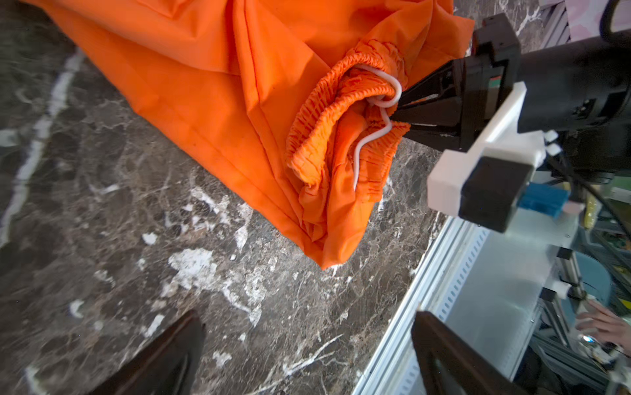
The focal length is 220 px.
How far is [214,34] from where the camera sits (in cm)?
15.6

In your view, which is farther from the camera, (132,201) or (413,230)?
(413,230)

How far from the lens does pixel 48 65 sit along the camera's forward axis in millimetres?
131

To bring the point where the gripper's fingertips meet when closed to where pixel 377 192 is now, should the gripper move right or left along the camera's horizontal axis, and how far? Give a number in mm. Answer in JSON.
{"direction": "right", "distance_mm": 61}

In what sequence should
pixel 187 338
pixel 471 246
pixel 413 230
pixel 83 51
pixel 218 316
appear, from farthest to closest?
pixel 471 246 > pixel 413 230 > pixel 218 316 > pixel 83 51 > pixel 187 338

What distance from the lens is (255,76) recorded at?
0.561ft

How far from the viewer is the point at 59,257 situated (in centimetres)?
14.5

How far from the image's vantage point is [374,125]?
7.96 inches

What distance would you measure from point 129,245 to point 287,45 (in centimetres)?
18.6

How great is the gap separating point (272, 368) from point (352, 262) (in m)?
0.14

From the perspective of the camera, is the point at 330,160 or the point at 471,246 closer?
the point at 330,160

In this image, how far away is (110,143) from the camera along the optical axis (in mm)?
149

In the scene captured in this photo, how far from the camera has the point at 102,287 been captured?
157 millimetres

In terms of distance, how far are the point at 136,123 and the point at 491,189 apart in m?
0.23

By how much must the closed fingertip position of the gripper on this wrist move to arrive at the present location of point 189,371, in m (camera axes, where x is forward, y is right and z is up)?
(-0.015, -0.044, -0.010)

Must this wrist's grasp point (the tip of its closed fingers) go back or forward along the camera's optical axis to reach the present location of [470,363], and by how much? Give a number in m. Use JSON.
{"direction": "back", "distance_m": 0.027}

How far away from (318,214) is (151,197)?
131mm

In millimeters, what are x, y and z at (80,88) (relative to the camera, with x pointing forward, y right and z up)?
(139, -145, 64)

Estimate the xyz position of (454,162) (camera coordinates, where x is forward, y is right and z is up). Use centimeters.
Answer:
(14.3, 9.3, 2.0)

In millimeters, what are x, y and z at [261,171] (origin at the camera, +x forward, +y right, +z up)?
(197, -44, 21)

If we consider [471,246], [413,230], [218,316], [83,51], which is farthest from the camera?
[471,246]

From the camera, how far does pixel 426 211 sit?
32.4 cm

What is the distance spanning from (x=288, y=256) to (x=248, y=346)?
0.09 metres

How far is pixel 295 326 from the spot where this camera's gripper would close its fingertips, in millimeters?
167

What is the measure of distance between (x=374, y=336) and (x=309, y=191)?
23.9cm

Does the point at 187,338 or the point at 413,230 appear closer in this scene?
the point at 187,338

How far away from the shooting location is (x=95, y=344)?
16.0 centimetres
